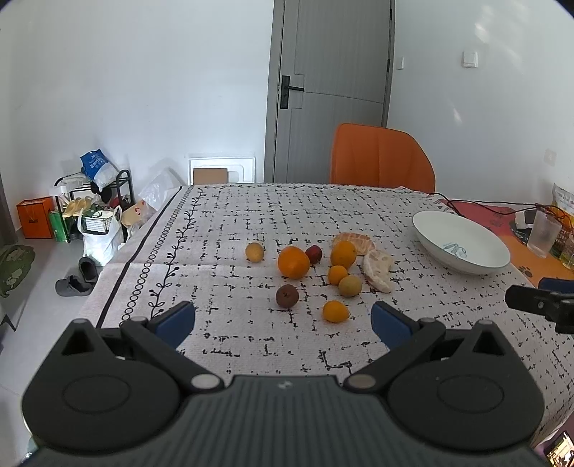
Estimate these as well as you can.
(1) need width of the dark red fruit at x=287, y=295
Answer in m. No need to be exact. Just the number.
Solution: 0.03
(2) Which of the yellowish fruit at x=254, y=251 and the small orange is the camera farther from?
Solution: yellowish fruit
(3) Can you tell how far the patterned tablecloth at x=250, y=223 is from the camera (m)? No need to be exact. Just the number.
Solution: 0.46
(4) What's the distance to the dark red fruit at x=287, y=295 from the camera position (m)? No need to be exact. Just the number.
Solution: 0.29
